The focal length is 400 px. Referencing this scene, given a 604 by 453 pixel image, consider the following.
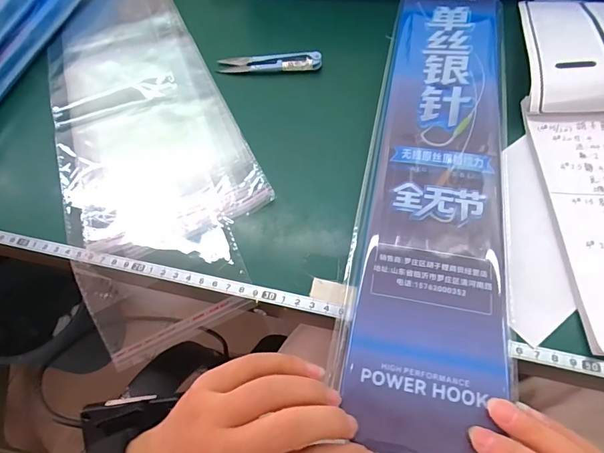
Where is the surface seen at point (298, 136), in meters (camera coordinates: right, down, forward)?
(-0.003, -0.079, 0.356)

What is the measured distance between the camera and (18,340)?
2.640 feet

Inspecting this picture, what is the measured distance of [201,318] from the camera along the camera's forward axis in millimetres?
277

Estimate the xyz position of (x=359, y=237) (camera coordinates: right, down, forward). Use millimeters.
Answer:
(39, 8, 278)

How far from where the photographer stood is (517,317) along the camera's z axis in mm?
250

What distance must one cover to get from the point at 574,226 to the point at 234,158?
0.261m

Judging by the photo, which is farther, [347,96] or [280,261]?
[347,96]

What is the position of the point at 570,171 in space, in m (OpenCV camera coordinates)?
(0.207, -0.042, 0.310)

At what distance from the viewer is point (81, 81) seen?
39.7 cm

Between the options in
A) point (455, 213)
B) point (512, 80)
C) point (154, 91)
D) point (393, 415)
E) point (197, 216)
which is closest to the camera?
point (393, 415)

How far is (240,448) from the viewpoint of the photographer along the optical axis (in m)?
0.189

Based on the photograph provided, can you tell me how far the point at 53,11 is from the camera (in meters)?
0.446

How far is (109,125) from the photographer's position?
375mm

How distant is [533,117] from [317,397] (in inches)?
11.14

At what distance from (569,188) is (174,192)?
0.304m

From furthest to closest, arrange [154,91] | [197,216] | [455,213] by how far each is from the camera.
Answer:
1. [154,91]
2. [197,216]
3. [455,213]

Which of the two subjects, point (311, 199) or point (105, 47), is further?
point (105, 47)

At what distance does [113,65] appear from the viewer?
0.409 metres

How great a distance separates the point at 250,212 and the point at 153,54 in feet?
0.742

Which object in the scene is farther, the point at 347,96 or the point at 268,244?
the point at 347,96

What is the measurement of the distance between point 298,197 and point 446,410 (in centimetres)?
17.7

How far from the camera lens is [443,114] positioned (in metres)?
0.322

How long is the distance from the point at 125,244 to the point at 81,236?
0.120ft
